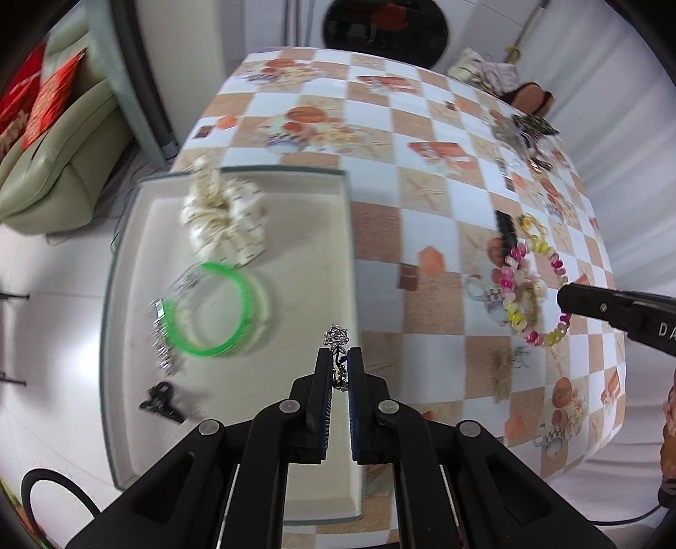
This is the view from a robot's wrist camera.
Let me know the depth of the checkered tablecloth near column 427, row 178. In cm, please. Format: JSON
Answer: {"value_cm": 28.0}
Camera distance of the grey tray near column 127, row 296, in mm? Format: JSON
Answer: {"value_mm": 183}
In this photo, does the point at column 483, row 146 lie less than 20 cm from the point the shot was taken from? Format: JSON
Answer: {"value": false}
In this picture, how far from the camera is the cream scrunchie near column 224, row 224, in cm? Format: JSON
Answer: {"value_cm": 19.7}
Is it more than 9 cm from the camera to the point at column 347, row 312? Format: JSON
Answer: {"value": true}
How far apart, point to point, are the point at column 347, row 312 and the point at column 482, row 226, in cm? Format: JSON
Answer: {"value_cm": 19.9}
